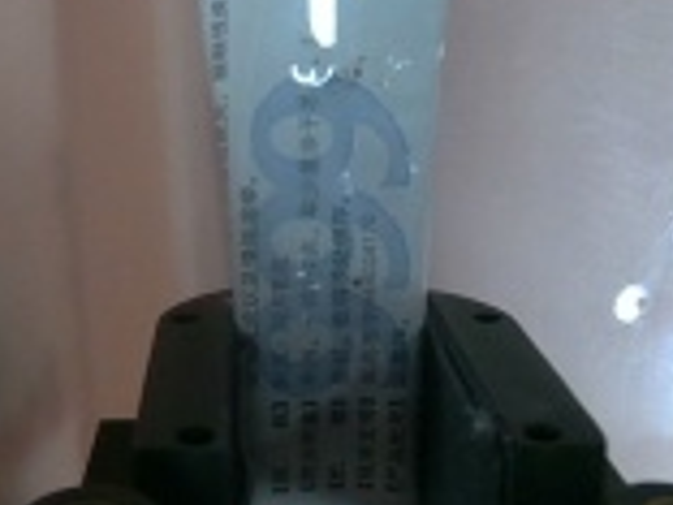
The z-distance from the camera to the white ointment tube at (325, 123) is 0.091 m.
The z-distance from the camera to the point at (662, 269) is 0.150 m.
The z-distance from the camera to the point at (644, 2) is 0.142 m.
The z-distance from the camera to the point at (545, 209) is 0.150 m.
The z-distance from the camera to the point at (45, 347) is 0.165 m.
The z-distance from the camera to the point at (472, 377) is 0.088 m.
